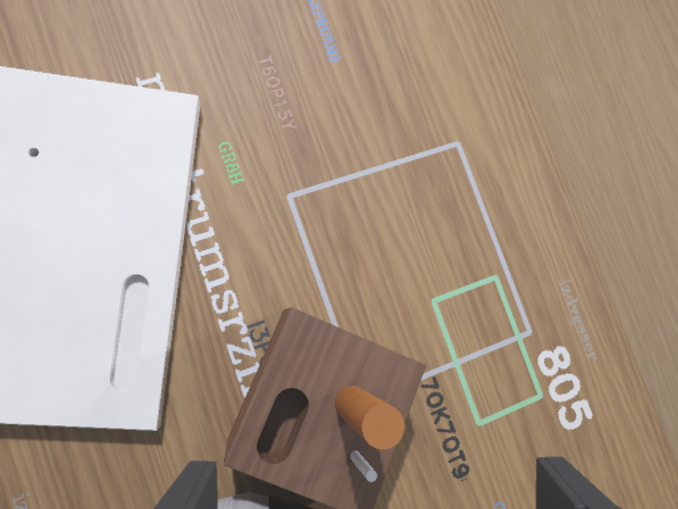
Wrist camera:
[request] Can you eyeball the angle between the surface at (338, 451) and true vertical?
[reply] 90°.
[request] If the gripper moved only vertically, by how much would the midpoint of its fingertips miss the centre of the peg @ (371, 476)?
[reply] 2.5 cm.
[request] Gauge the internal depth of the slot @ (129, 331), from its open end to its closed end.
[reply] 0.6 cm.
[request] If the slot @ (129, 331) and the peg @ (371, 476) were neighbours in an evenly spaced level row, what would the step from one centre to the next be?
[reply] 13.0 cm.
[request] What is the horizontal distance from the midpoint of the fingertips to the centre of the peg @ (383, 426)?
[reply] 1.6 cm.
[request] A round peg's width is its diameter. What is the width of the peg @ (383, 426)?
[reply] 1.6 cm.
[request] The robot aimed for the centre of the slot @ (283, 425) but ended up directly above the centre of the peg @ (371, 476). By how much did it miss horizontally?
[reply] 3.8 cm.
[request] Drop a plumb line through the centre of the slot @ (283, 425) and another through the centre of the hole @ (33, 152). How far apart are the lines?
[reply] 19.6 cm.
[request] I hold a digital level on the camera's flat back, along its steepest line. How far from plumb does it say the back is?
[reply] 77°.
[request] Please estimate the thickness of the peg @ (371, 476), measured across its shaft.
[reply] 0.5 cm.
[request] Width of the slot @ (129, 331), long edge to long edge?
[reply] 1.4 cm.
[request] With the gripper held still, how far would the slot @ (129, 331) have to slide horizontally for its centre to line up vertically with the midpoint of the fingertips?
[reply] 10.7 cm.
